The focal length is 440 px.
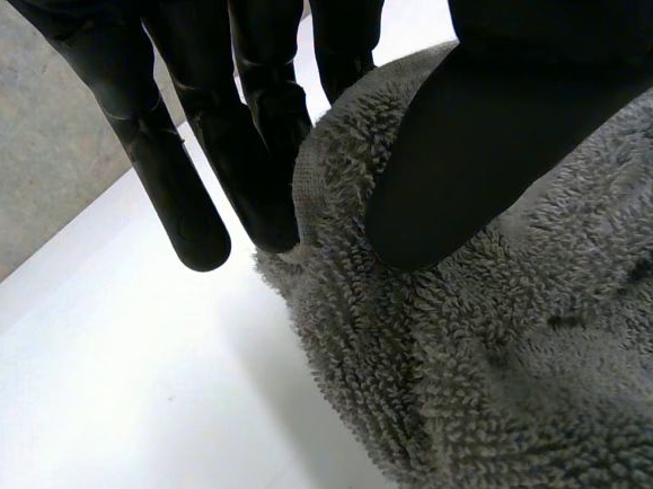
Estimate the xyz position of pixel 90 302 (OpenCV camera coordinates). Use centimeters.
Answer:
(-23.7, 5.8, 44.2)

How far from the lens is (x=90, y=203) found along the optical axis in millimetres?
618

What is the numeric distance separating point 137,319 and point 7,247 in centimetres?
33.4

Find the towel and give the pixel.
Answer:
(510, 366)

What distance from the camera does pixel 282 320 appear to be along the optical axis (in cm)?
29.5

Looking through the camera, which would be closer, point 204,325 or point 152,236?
point 204,325

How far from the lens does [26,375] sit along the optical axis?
1.331ft

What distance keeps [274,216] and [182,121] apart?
57.7 cm

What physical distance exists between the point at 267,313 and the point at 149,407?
10.3 centimetres

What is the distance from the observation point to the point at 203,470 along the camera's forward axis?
24.5cm

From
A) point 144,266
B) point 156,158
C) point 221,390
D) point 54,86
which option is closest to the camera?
point 156,158

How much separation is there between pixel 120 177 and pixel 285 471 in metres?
0.532

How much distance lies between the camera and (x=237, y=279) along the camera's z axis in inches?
13.73

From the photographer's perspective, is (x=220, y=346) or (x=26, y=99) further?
(x=26, y=99)

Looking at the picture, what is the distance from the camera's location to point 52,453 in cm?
31.4

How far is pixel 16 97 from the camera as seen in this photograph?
21.03 inches

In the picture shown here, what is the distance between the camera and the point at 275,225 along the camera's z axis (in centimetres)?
12.9

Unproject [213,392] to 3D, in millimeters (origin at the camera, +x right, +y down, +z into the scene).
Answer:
(-72, 95, 281)
